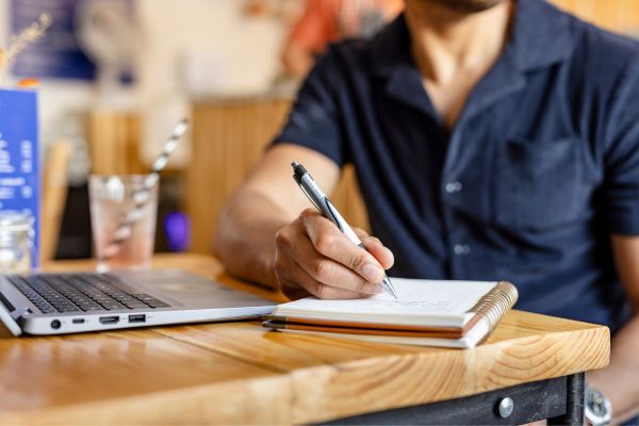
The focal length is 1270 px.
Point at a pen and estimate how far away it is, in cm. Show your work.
Position in the image: (330, 212)
Opposite edges: (291, 163), (396, 297)
Apparent span = √((396 - 291)² + (297 - 163)²) = 170 px
Actual span ≈ 14.2 cm
Depth = focal length × actual span / apparent span = 1270 × 14.2 / 170 = 106.1 cm
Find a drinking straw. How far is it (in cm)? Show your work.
Position in the image: (144, 192)
Opposite edges: (104, 259), (185, 118)
Apparent span = √((185 - 104)² + (259 - 118)²) = 163 px
Actual span ≈ 19.0 cm
Depth = focal length × actual span / apparent span = 1270 × 19.0 / 163 = 148.0 cm
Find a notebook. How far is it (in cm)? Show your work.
Position in the image: (406, 314)
Opposite edges: (263, 323), (514, 301)
Apparent span = √((514 - 263)² + (323 - 301)²) = 252 px
Actual span ≈ 19.3 cm
Depth = focal length × actual span / apparent span = 1270 × 19.3 / 252 = 97.3 cm
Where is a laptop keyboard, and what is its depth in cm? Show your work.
Position in the image: (81, 293)
Opposite edges: (9, 278), (168, 306)
Apparent span = √((168 - 9)² + (306 - 278)²) = 161 px
Actual span ≈ 14.1 cm
Depth = focal length × actual span / apparent span = 1270 × 14.1 / 161 = 111.2 cm
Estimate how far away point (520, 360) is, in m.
0.947
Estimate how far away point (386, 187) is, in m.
1.628
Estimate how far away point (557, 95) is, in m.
1.508
